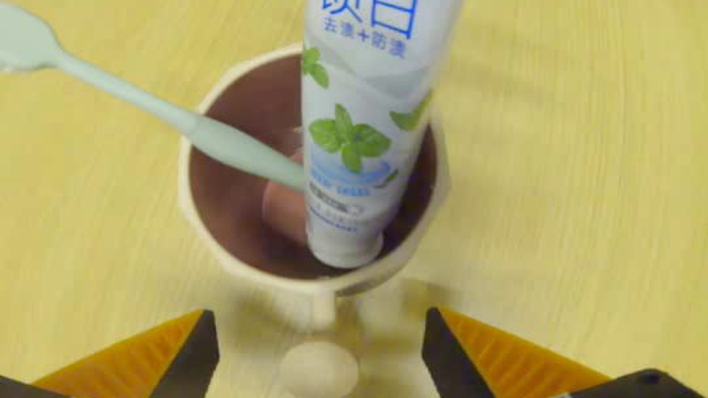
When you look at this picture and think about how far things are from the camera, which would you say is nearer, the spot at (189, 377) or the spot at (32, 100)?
The spot at (189, 377), I think.
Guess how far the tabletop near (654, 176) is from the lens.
22.1 centimeters from the camera.
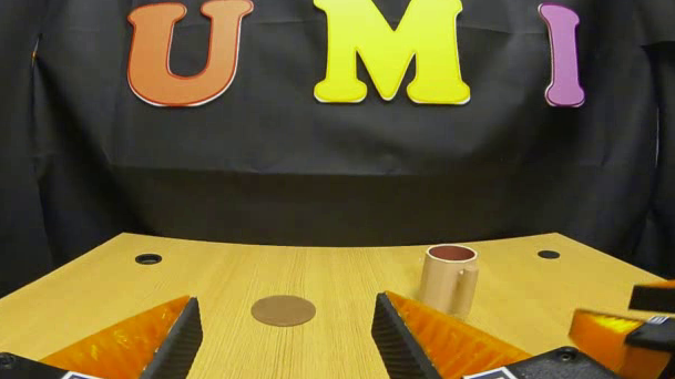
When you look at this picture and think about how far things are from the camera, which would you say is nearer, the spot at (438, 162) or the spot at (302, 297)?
The spot at (302, 297), I think.
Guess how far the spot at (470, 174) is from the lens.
73.3 centimeters from the camera.
